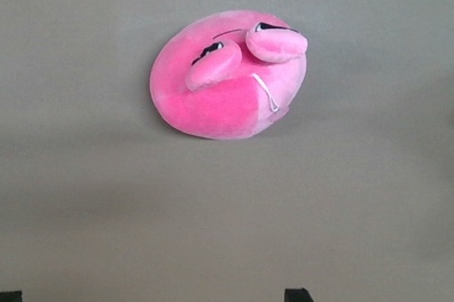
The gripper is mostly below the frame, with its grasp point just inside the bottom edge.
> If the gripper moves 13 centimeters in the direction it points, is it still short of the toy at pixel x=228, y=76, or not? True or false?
true
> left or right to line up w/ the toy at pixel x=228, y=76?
Looks like right.
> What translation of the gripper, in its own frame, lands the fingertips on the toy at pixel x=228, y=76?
Shift 5.9 centimeters right, 8.6 centimeters up and 29.6 centimeters forward.
